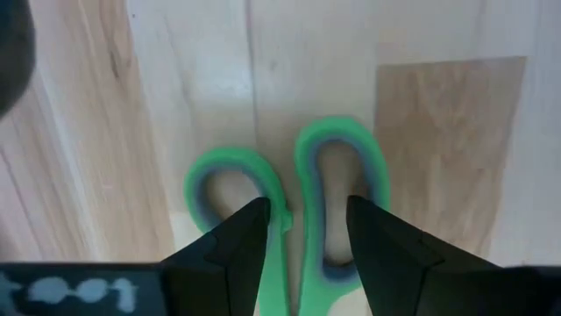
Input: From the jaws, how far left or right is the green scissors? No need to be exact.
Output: right 1 centimetre
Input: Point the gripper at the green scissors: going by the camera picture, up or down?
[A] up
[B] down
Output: [B]
